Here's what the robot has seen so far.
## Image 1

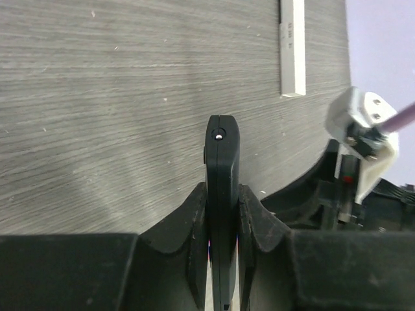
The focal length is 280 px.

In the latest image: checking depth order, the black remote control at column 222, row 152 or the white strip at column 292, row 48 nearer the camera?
the black remote control

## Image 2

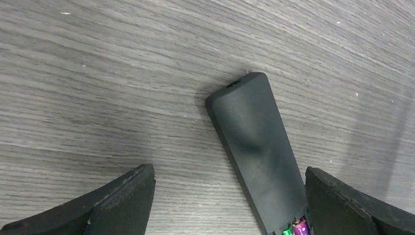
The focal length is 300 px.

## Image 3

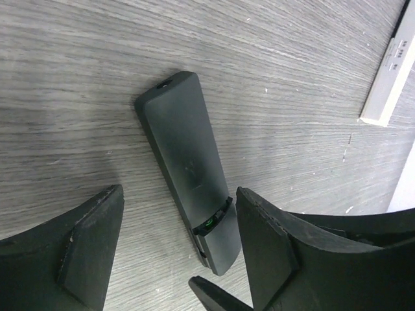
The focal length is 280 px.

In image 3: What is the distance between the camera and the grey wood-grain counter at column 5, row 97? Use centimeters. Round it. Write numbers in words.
ten centimetres

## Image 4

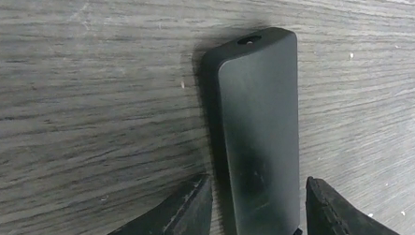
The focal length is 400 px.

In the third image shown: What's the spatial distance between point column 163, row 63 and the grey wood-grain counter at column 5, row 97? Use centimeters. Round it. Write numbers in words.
seven centimetres

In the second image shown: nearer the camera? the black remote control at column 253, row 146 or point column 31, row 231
point column 31, row 231

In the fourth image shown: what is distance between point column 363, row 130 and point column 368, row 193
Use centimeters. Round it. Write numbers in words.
five centimetres

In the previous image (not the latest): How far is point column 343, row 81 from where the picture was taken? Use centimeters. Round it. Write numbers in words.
thirty centimetres

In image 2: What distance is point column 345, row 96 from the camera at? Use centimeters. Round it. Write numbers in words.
twenty-one centimetres

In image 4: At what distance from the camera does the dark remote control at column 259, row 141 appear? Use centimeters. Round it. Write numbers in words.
fourteen centimetres

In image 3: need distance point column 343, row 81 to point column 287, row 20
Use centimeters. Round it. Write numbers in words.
thirteen centimetres

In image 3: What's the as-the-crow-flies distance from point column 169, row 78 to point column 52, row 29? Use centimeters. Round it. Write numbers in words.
six centimetres

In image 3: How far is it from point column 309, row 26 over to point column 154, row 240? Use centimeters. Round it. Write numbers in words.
twenty centimetres

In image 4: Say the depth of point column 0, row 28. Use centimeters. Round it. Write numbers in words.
ten centimetres

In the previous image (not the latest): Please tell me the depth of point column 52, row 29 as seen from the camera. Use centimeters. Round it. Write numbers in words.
ten centimetres

